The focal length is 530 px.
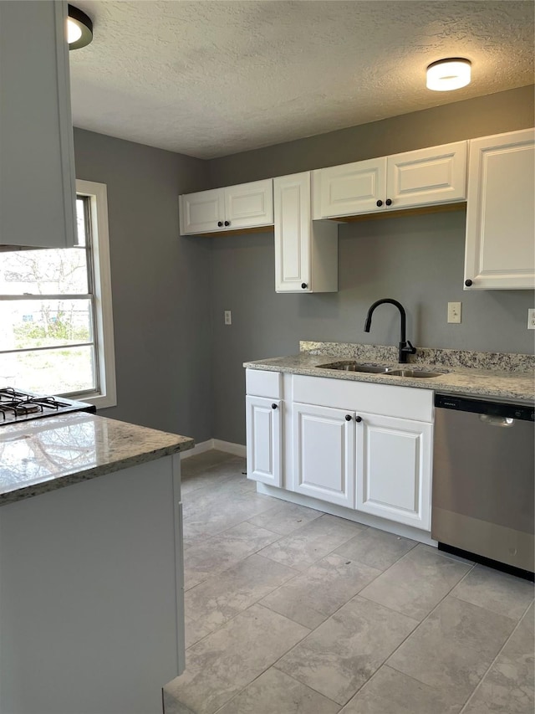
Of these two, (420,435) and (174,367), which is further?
(174,367)

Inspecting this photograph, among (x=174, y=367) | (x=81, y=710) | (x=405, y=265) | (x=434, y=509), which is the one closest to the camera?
(x=81, y=710)

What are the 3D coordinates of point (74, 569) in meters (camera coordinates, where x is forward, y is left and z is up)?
(1.43, 0.52, -0.57)

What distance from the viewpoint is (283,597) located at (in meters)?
2.36

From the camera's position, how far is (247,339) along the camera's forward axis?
4207 millimetres

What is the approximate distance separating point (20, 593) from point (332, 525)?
2.05 meters

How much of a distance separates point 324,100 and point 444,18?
0.94 m

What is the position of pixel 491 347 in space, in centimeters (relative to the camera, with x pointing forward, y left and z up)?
(301, -128, 5)

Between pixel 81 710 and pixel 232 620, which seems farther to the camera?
pixel 232 620

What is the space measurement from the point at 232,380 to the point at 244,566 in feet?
6.28

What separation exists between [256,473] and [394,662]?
1673 mm

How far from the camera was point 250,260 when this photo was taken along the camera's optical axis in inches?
162

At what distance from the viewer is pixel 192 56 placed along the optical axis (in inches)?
93.7

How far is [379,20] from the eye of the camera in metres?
2.09

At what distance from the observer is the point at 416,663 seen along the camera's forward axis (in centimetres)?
193

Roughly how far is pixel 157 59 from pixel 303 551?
8.19 feet

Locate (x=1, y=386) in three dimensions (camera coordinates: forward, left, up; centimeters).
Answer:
(322, 162, -18)

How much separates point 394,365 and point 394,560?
46.4 inches

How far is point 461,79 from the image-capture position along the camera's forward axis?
2.49 metres

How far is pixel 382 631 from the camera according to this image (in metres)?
2.12

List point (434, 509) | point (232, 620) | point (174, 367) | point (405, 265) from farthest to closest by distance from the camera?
point (174, 367)
point (405, 265)
point (434, 509)
point (232, 620)

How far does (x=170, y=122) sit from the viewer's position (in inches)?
130

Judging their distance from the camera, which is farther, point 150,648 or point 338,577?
point 338,577
